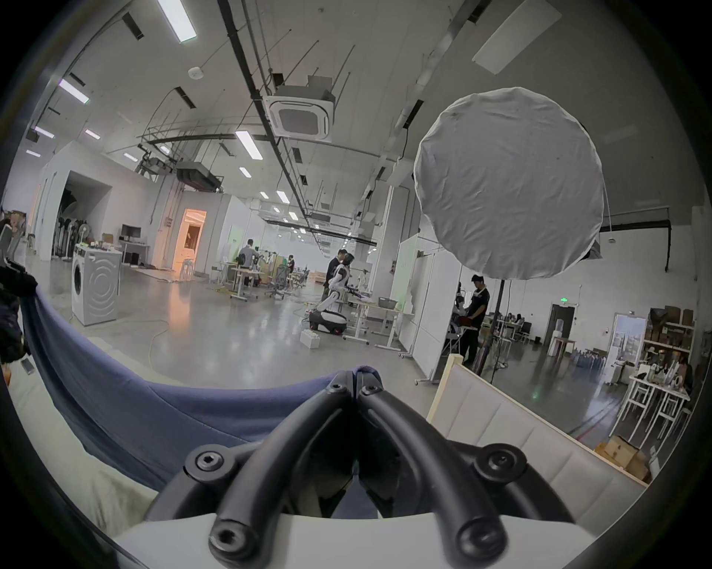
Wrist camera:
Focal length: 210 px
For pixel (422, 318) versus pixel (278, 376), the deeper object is pixel (422, 318).
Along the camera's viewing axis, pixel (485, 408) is 55 centimeters out.
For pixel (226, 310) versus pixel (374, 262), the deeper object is pixel (374, 262).
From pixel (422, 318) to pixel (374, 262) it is 305 centimeters.
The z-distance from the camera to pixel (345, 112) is 396 centimeters.
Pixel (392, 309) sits 368 centimeters from the camera.
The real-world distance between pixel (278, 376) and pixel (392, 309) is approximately 232 centimeters.
